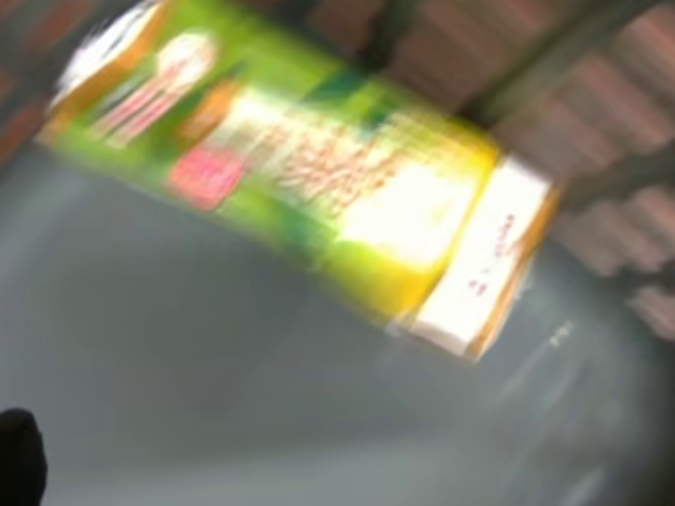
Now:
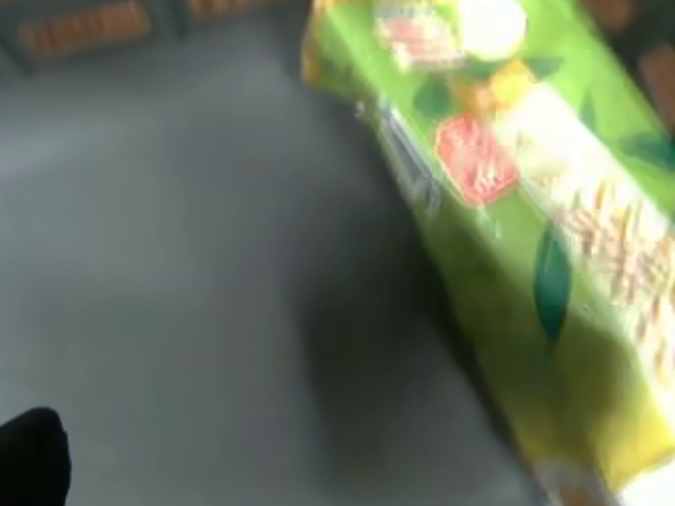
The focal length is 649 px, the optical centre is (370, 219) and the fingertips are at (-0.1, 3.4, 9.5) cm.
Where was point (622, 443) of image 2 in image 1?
[399, 295]
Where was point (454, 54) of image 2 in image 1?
[169, 104]
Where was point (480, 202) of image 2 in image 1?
[217, 203]
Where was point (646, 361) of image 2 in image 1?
[374, 243]
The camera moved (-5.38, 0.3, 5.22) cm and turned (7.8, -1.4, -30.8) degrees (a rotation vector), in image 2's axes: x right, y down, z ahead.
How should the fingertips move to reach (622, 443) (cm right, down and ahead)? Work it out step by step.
Match in image 1: (399, 295)
Lens distortion: small
Corrected for the turn = (399, 295) rotated by (-7.8, 1.4, 30.8) degrees = (347, 391)
Disparity in x = 347 - 622 = -275 px
Pixels from centre = 347 - 370 = -23 px
Depth = (focal length · move right - pixels from centre · move ahead) / disparity = (649 · (-5.38) - (-23) · 5.22) / (-275) = (-3491.62 - (-120.06)) / (-275) = -3371.56 / (-275) = 12.3 cm
Right of the camera = (x - centre x) · depth / focal length = (622 - 370) · 12.3 / 649 = 4.8 cm
Down from the camera = (y - centre y) · depth / focal length = (443 - 219) · 12.3 / 649 = 4.2 cm
Offset = (right, down, depth) - fingertips = (4.8, 4.2, 12.3) - (-0.1, 3.4, 9.5) = (4.9, 0.8, 2.8) cm
Between the fingers? no
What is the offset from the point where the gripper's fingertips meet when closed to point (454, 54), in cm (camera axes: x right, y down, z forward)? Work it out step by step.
Match in image 1: (169, 104)
Lens distortion: small
Corrected for the turn = (169, 104) rotated by (-7.8, 1.4, 30.8) degrees = (252, 110)
Disparity in x = 252 - 454 = -202 px
Pixels from centre = 252 - 370 = -118 px
Depth = (focal length · move right - pixels from centre · move ahead) / disparity = (649 · (-5.38) - (-118) · 5.22) / (-202) = (-3491.62 - (-615.96)) / (-202) = -2875.66 / (-202) = 14.2 cm
Right of the camera = (x - centre x) · depth / focal length = (454 - 370) · 14.2 / 649 = 1.8 cm
Down from the camera = (y - centre y) · depth / focal length = (54 - 219) · 14.2 / 649 = -3.6 cm
Offset = (right, down, depth) - fingertips = (1.8, -3.6, 14.2) - (-0.1, 3.4, 9.5) = (1.9, -7.0, 4.7) cm
Between the fingers? no
